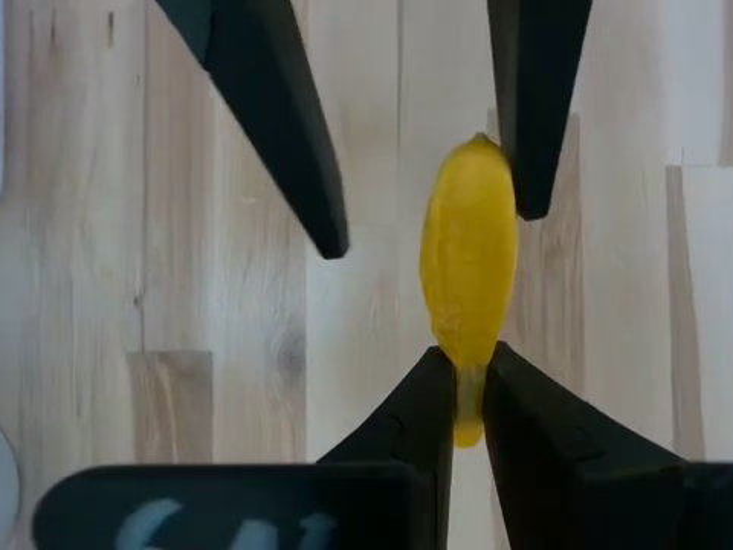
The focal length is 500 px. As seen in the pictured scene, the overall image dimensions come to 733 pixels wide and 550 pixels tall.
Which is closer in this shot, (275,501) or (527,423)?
(275,501)

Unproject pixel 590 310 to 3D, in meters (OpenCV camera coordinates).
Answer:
(0.109, 0.017, 0.229)

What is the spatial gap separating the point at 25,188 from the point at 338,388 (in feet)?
0.57

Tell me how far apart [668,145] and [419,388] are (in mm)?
223

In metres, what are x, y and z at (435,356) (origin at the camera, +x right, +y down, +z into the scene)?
(0.014, 0.016, 0.096)

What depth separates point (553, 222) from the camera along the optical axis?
0.23 m

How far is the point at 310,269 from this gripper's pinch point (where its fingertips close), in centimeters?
14.0

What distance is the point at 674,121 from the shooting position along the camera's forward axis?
0.23 metres

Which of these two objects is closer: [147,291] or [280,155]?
[280,155]

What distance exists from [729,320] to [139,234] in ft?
0.94

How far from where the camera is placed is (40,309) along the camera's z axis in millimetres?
243

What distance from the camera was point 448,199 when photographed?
0.263 ft

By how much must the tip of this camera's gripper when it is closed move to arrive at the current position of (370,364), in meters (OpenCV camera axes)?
(-0.020, 0.022, 0.126)

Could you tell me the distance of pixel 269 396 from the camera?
0.23 meters

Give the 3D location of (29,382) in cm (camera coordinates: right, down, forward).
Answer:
(-15.3, 4.9, 24.1)

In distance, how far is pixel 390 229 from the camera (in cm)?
23.6

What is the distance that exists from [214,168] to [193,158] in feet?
0.04

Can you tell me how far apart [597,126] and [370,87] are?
0.373ft

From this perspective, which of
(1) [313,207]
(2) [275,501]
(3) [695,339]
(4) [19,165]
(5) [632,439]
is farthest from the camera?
(4) [19,165]

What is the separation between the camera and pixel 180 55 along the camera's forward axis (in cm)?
24.7

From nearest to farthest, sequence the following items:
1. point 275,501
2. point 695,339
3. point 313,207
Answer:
point 275,501
point 313,207
point 695,339

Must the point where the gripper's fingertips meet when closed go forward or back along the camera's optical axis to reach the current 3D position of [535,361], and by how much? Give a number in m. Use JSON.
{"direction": "forward", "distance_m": 0.122}

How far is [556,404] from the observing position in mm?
72

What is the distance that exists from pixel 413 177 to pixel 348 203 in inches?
1.31

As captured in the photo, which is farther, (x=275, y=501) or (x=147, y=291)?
(x=147, y=291)

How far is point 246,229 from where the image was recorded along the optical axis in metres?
0.24

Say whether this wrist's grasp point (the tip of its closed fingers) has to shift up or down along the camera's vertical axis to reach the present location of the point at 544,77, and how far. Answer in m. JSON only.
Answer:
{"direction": "up", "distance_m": 0.052}
